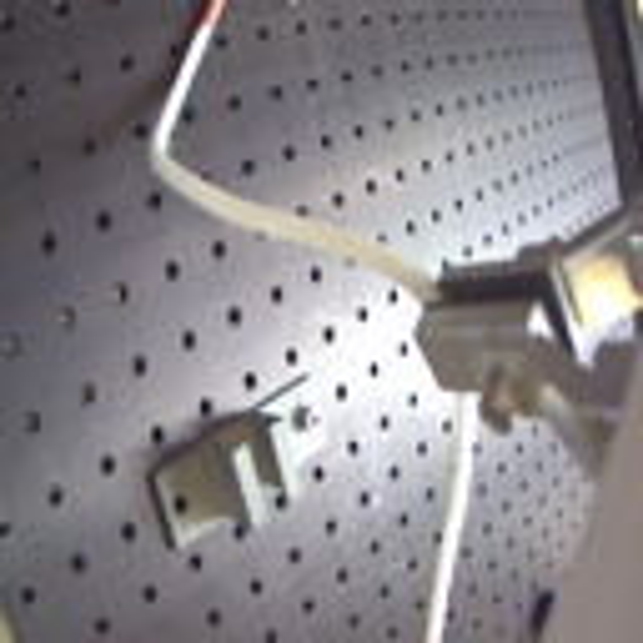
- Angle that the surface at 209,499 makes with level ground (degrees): 2°
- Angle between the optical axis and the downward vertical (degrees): 35°
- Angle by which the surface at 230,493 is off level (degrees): 86°
